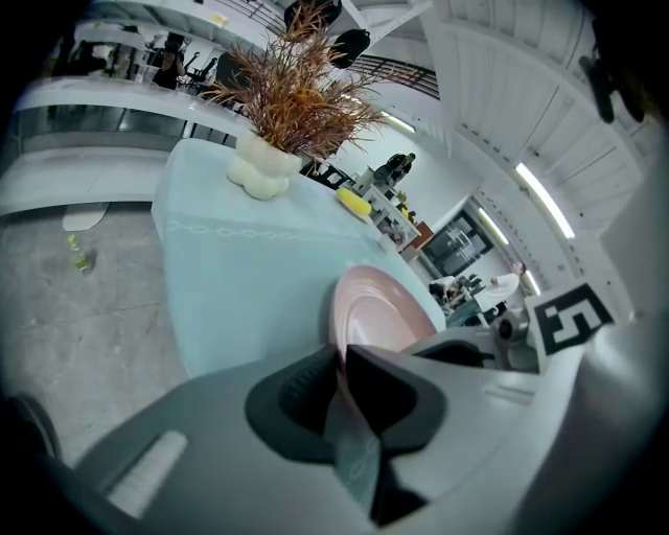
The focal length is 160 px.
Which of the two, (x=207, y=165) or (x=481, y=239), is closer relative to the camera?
(x=207, y=165)

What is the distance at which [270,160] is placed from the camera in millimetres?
178

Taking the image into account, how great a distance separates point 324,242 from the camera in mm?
268

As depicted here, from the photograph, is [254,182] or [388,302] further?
[388,302]

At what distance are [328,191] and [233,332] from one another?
53.4cm

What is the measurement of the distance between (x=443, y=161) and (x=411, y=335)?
4.788 meters

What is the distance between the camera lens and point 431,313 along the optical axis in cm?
41.7

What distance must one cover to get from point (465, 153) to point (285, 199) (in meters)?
4.457

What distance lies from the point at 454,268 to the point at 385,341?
17.455 ft

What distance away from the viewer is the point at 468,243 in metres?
3.928

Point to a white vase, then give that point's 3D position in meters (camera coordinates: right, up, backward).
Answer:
(262, 167), at (-0.106, 0.137, -0.184)

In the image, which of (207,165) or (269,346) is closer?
(269,346)

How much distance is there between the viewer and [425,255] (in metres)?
4.557

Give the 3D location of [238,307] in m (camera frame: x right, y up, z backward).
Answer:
(-0.079, -0.032, -0.109)

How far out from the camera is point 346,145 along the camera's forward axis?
406.2 centimetres

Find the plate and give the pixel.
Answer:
[382, 309]

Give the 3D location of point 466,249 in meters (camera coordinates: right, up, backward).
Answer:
(3.839, 0.535, -3.981)

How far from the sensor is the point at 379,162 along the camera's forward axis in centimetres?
384.4

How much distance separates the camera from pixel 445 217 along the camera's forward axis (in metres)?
3.608
